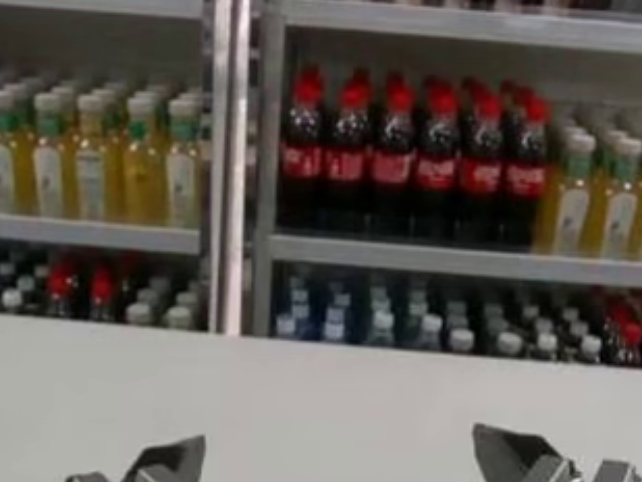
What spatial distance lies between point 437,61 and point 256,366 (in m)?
0.95

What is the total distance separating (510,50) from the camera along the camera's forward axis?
1.34 m

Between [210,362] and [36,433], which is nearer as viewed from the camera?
[36,433]

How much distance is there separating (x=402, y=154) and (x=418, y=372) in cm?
58.3

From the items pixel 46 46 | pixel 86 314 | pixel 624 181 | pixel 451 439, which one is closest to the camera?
pixel 451 439

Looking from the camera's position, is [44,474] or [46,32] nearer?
[44,474]

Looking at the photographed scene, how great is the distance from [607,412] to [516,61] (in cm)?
96.5

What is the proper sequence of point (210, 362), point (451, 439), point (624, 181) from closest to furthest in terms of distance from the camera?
point (451, 439) → point (210, 362) → point (624, 181)

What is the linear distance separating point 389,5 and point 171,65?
0.53 m

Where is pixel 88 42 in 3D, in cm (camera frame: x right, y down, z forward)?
(-44.0, -37.2, 133.7)

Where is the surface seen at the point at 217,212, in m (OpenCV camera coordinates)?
(-0.146, -0.038, 0.980)

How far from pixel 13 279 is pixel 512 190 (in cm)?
90.1

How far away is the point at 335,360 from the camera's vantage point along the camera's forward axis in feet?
1.86

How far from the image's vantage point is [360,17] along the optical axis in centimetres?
102.7

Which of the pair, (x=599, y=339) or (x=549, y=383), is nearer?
(x=549, y=383)

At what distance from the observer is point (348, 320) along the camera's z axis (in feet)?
4.00

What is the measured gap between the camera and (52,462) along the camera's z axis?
0.41 meters

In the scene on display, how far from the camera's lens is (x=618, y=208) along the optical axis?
1081 mm

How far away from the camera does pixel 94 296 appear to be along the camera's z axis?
1.16 metres

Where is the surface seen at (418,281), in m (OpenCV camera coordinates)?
(0.188, 0.080, 1.327)

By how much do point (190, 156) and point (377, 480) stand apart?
30.53 inches

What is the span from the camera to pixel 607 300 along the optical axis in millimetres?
1269

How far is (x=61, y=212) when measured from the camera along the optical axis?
1131 millimetres
